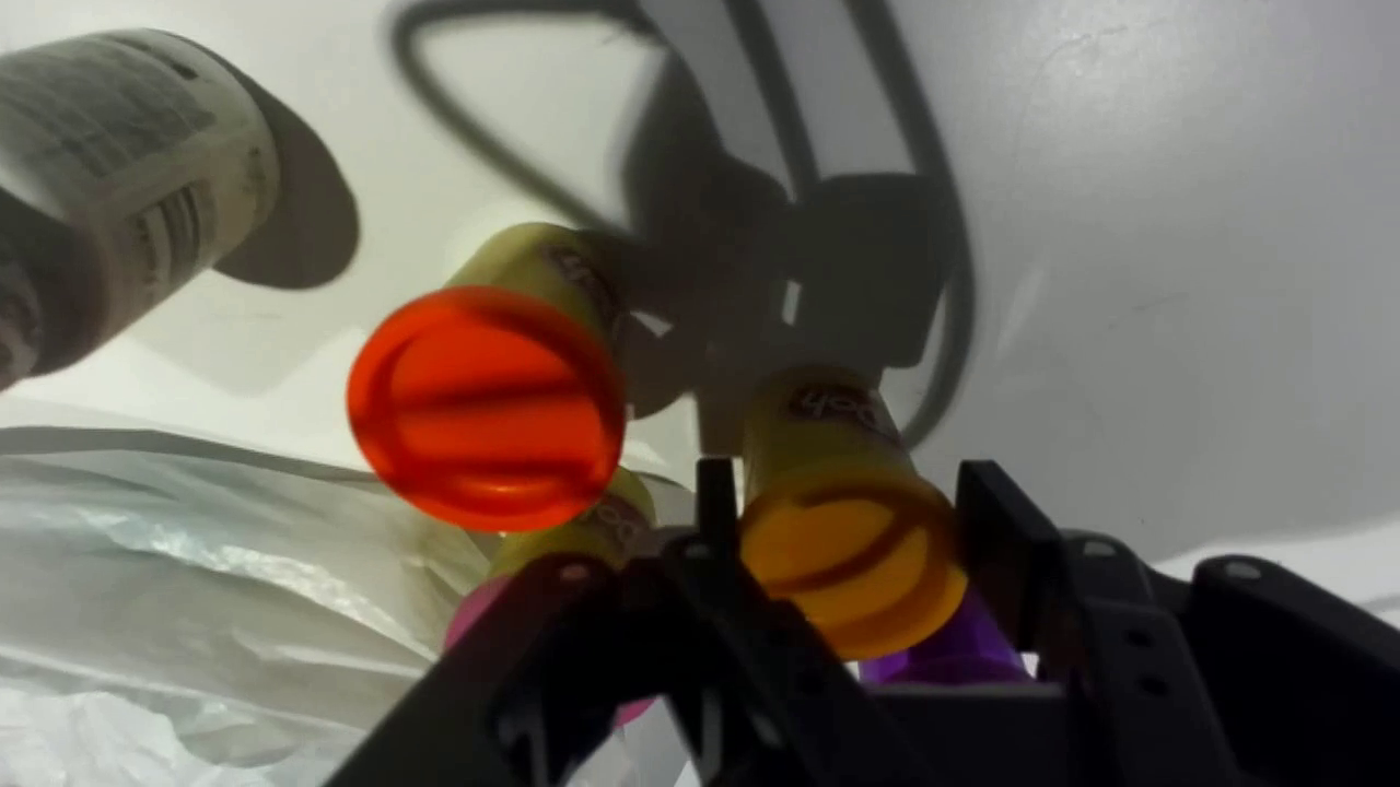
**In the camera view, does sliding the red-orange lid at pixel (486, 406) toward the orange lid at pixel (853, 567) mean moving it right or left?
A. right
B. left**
A

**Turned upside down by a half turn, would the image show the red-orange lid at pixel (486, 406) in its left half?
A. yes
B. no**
B

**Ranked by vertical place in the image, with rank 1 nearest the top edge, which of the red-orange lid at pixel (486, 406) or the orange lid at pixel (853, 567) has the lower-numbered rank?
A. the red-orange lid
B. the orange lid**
A

